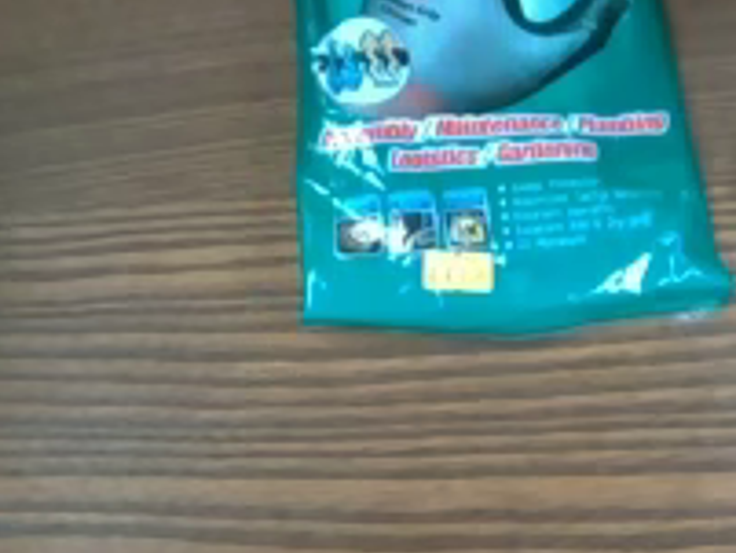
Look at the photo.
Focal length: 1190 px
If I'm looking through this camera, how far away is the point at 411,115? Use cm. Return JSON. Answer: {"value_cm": 38.7}
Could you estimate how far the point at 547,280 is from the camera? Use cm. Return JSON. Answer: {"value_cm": 38.5}
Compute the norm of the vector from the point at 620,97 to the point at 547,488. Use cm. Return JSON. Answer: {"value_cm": 13.0}
